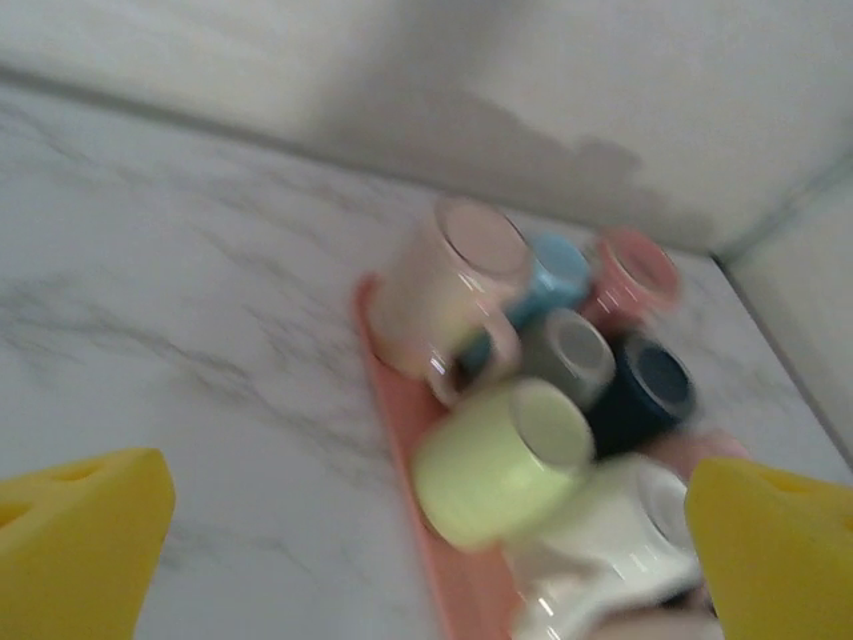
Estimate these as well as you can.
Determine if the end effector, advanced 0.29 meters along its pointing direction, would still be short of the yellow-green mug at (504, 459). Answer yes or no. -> no
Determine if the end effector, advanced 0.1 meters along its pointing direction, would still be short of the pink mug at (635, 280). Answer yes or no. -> yes
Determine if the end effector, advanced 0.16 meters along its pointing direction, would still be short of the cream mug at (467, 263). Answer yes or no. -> yes
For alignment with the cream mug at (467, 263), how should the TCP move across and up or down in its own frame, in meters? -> right by 0.021 / down by 0.058
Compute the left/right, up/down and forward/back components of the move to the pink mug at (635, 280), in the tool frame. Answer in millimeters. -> right by 158 / down by 103 / forward by 303
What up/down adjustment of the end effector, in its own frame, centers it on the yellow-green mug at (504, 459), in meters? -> down by 0.135
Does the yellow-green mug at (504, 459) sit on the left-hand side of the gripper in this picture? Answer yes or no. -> no
